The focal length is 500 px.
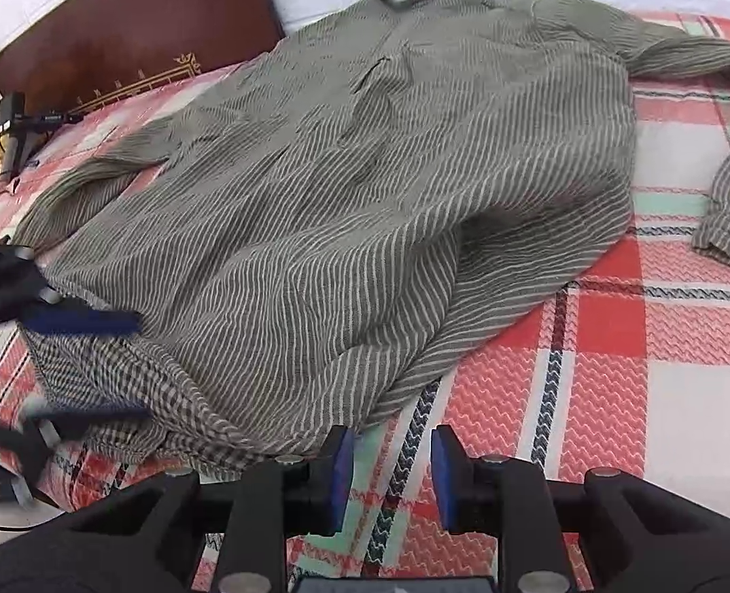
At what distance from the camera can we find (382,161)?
35.3 centimetres

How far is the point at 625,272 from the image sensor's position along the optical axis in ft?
0.751

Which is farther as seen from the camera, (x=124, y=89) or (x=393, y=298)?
(x=124, y=89)

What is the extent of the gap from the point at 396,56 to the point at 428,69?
0.061m

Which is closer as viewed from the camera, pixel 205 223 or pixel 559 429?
pixel 559 429

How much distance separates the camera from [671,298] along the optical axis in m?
0.208

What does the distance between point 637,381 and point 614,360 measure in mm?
14

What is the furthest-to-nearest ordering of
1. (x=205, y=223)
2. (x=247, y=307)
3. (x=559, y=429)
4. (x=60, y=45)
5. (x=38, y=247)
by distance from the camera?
(x=60, y=45), (x=38, y=247), (x=205, y=223), (x=247, y=307), (x=559, y=429)

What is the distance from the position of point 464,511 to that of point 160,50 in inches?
35.24

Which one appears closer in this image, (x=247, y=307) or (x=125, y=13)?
(x=247, y=307)

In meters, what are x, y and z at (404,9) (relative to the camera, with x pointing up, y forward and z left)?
(0.353, 0.554, -0.045)

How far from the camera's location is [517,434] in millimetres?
191

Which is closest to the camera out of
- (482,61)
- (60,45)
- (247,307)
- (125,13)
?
(247,307)

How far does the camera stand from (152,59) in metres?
0.774

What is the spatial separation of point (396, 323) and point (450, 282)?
0.111 feet

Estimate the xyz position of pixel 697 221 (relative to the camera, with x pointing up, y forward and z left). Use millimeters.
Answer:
(43, 236, -183)

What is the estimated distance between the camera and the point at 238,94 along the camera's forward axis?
1.836 feet

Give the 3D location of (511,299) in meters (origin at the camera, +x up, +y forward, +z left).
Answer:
(-0.001, 0.228, -0.067)

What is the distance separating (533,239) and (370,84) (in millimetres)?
242

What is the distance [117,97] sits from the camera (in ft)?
2.863

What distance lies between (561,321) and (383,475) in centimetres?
10.7

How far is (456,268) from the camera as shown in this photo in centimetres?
25.0

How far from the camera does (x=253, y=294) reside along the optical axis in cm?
29.0
